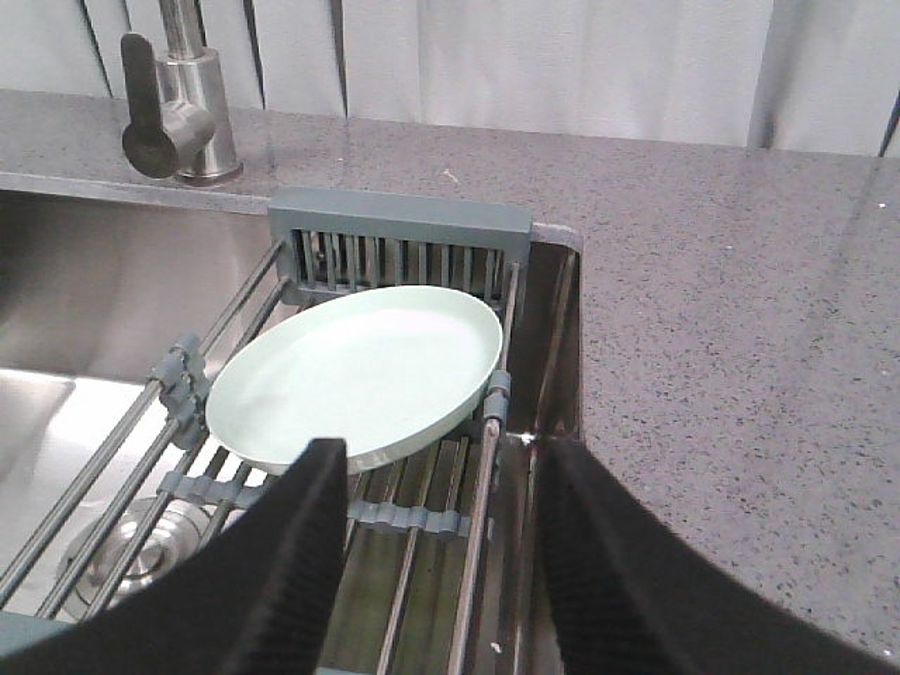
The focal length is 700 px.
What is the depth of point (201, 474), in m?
0.429
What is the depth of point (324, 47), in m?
0.634
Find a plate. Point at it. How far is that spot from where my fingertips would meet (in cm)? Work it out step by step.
Where the fingertips would meet: at (451, 483), depth ≈ 12.0 cm
Plate: at (380, 369), depth ≈ 44.9 cm
Ahead = object depth - fingertip depth = 44.9 - 12.0 = 32.9 cm
Right of the fingertips ≈ -4.6 cm
Down from the fingertips ≈ 0.8 cm
Distance = sqrt(ahead^2 + right^2 + down^2) = sqrt(32.9^2 + (-4.6)^2 + 0.8^2) = 33.2 cm
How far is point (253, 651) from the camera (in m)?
0.062
